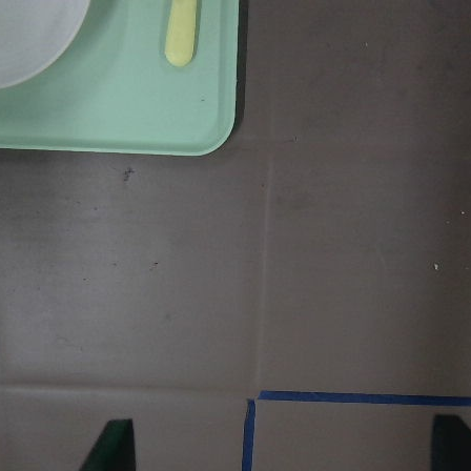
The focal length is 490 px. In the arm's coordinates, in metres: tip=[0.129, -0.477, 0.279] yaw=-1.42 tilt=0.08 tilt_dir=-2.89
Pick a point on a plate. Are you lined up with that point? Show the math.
Plate: pixel (16, 37)
Spot straight below the gripper: (256, 260)
Gap right in the image ≈ -0.188 m
Gap up in the image ≈ 0.189 m
Image right, in the arm's axes = (cos(yaw), sin(yaw)) = (cos(-1.42), sin(-1.42)) = (0.150, -0.989)
Image up, in the arm's axes = (-sin(yaw), cos(yaw)) = (0.989, 0.150)
Move = gap right × image right + gap up × image up = -0.188 × (0.150, -0.989) + 0.189 × (0.989, 0.150) = (0.159, 0.214) m
Goal = tip + move = (0.129, -0.477) + (0.159, 0.214) = (0.288, -0.263) m
Distance to move = √(0.159² + 0.214²) = 0.267 m
Lined up (within 0.02 m)? 0.267 ≥ 0.02, so no
